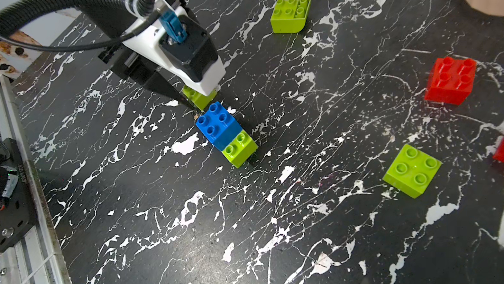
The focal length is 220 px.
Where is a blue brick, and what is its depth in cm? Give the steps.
Pixel: (218, 125)
Edges: (205, 113), (232, 140)
Size in pixels = √((232 - 205)² + (140 - 113)²) = 38 px
Physical size ≈ 3.6 cm
Depth = focal length × physical size / size in pixels = 220 × 3.6 / 38 = 20.8 cm
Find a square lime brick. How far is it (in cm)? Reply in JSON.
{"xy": [411, 172], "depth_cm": 18.5}
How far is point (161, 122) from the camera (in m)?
0.309
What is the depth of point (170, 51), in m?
0.166
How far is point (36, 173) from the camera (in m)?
0.353
